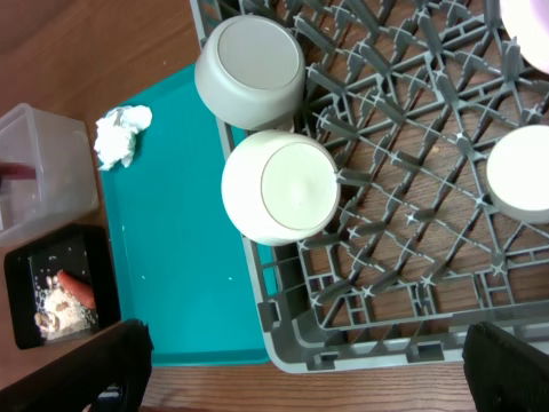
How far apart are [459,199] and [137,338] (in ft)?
1.107

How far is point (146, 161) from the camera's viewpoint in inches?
23.63

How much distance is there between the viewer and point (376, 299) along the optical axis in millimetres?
396

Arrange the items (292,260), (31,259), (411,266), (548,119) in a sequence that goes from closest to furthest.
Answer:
1. (548,119)
2. (411,266)
3. (292,260)
4. (31,259)

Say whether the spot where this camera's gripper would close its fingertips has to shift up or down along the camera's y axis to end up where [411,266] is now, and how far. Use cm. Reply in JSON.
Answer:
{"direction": "down", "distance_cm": 2.8}

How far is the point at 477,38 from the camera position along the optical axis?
337 mm

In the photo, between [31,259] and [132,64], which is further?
[31,259]

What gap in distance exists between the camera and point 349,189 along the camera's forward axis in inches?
16.13

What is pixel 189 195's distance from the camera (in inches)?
21.69

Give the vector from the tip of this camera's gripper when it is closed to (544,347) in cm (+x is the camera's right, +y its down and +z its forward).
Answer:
(17.7, 6.3, 14.3)

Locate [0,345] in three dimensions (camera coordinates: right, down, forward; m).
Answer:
(-0.594, 0.303, 0.859)

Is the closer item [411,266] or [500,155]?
[500,155]

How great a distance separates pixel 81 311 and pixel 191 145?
1.239 ft

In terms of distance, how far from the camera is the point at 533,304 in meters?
0.309

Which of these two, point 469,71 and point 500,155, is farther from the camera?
point 469,71

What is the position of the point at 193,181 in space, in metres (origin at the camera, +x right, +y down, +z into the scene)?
(-0.114, -0.035, 0.545)

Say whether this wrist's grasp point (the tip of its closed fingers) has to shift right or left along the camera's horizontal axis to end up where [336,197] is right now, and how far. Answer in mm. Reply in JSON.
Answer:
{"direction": "right", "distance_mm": 52}

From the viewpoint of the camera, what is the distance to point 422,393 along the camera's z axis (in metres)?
0.372

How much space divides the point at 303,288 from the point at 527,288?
22.6cm

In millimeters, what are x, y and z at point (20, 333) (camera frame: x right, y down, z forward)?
(-487, 246, 755)

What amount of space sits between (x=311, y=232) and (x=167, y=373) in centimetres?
37.9

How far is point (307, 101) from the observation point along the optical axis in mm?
427

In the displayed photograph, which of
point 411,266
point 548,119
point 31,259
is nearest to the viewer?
point 548,119

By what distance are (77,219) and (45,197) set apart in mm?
114

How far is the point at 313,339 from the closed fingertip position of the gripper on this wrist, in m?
0.322

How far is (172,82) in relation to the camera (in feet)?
1.829

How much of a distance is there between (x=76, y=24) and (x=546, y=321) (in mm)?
838
